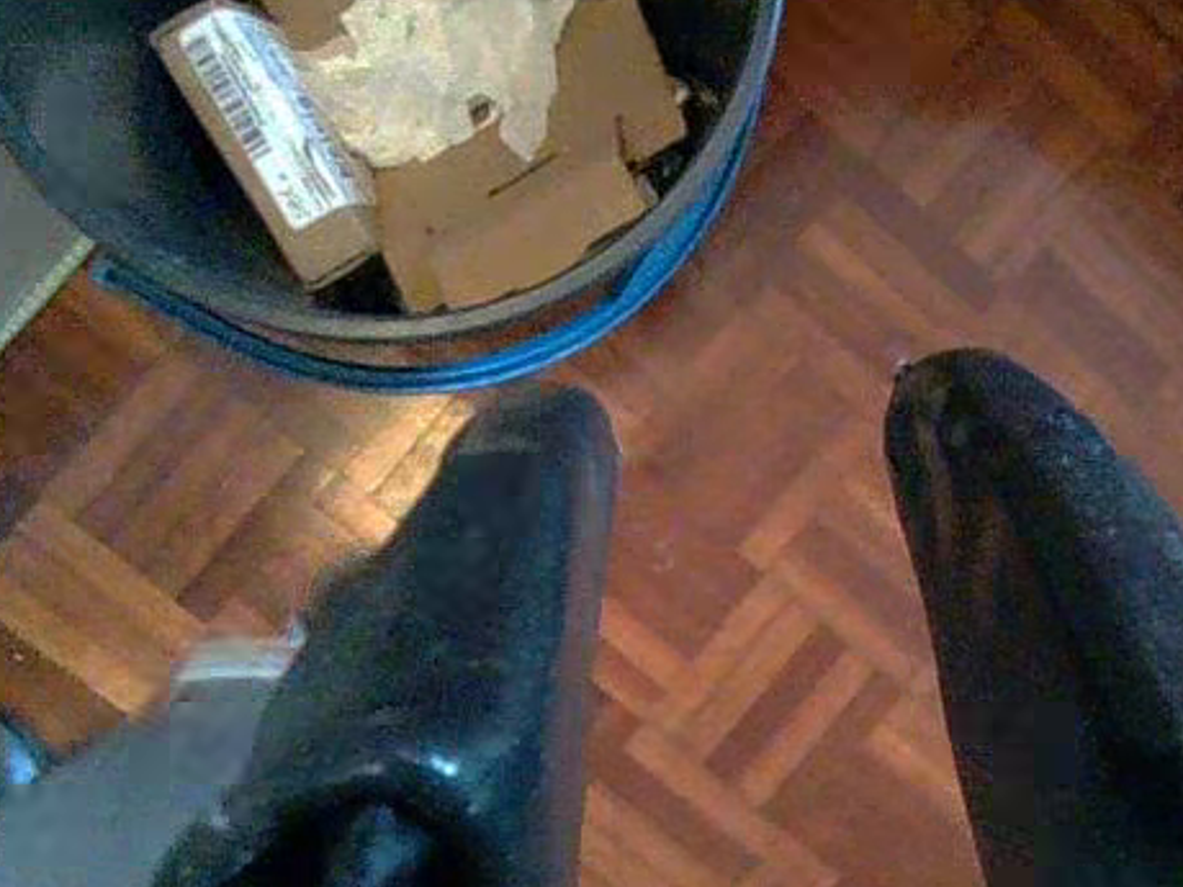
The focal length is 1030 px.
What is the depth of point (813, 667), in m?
0.664
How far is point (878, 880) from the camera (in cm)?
67.2
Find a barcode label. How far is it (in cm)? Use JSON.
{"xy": [258, 88], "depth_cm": 44.1}
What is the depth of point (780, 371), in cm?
65.1
